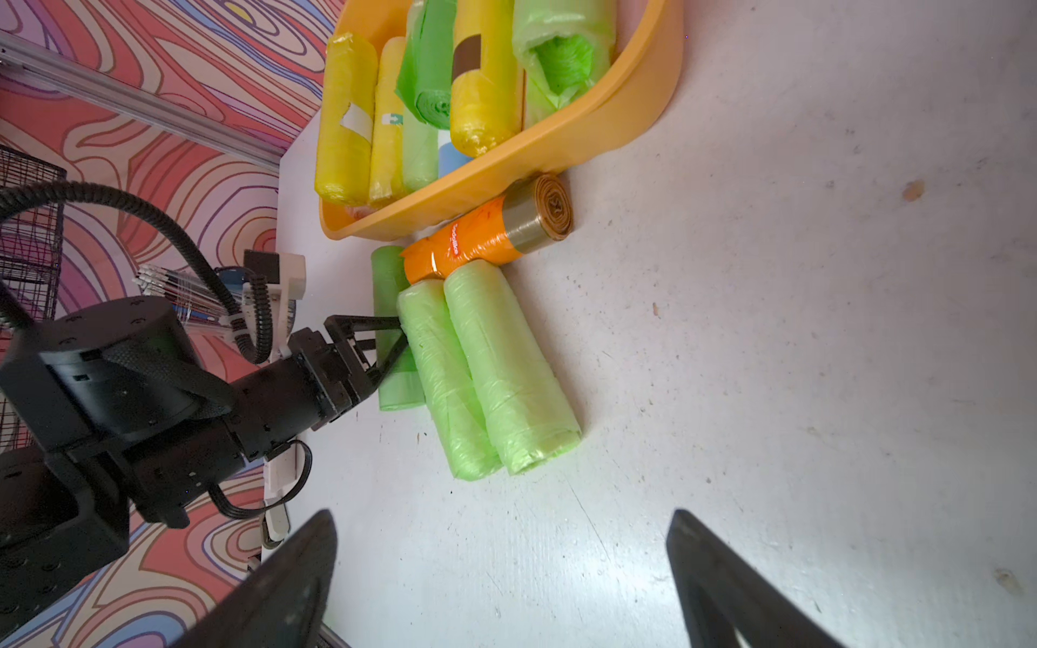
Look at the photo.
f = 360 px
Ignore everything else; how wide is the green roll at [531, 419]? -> The breadth of the green roll at [531, 419] is about 4.9 centimetres.
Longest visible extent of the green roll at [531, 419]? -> The physical length of the green roll at [531, 419] comes to roughly 13.8 centimetres.
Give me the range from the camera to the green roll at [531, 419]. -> Looking through the camera, the green roll at [531, 419] is about 21.9 centimetres away.
